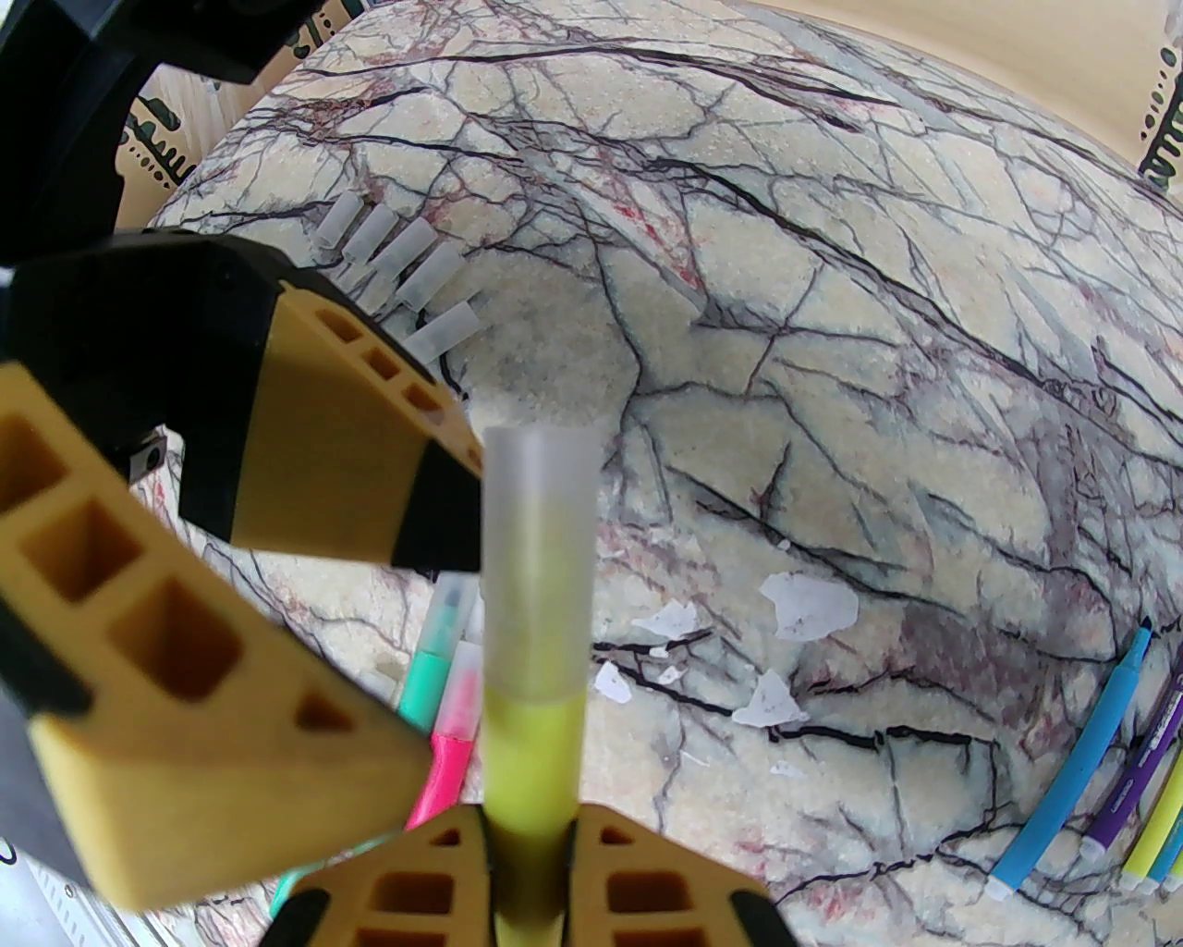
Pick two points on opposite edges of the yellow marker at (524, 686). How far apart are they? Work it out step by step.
Actual size ≈ 1.3 cm
Edges: (485, 685), (585, 690)
Size in the image = √((585 - 485)² + (690 - 685)²) = 100 px
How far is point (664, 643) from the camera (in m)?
0.208
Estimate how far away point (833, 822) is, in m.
0.167
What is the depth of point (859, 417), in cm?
21.3
